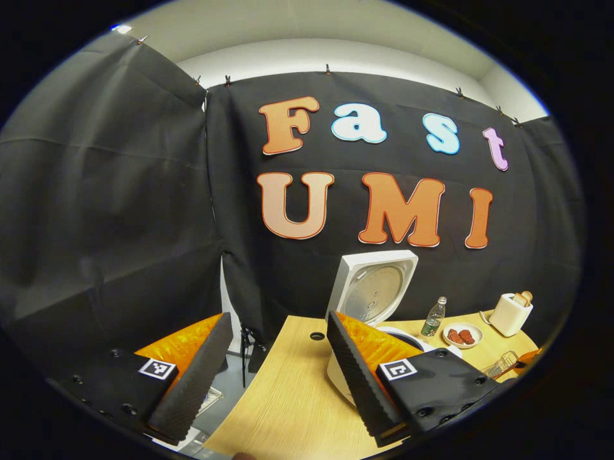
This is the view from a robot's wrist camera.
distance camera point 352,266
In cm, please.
About 38.6 centimeters.

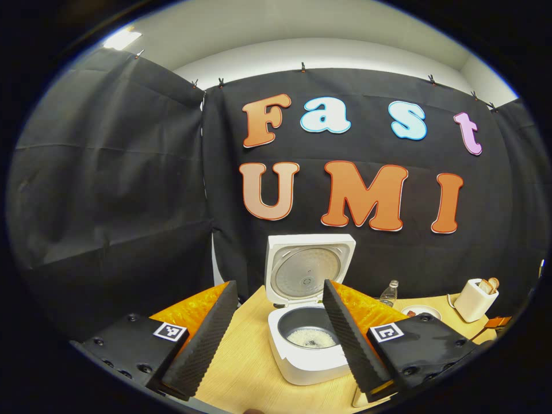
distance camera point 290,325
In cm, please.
About 43.8 centimeters.

